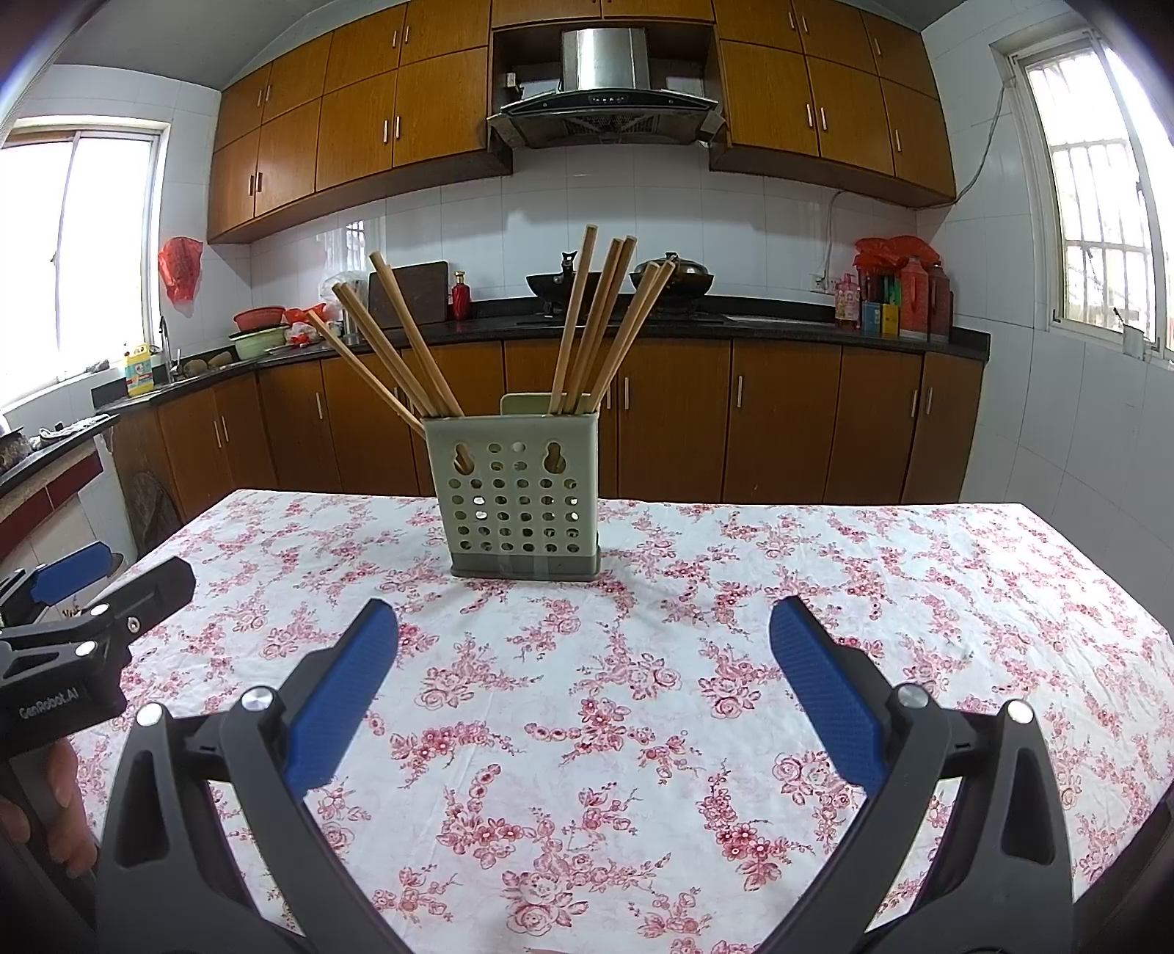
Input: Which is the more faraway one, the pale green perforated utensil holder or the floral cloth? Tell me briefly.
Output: I think the pale green perforated utensil holder.
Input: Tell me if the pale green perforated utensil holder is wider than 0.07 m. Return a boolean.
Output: True
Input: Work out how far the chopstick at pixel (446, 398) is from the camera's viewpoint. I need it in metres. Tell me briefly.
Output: 0.308 m, roughly.
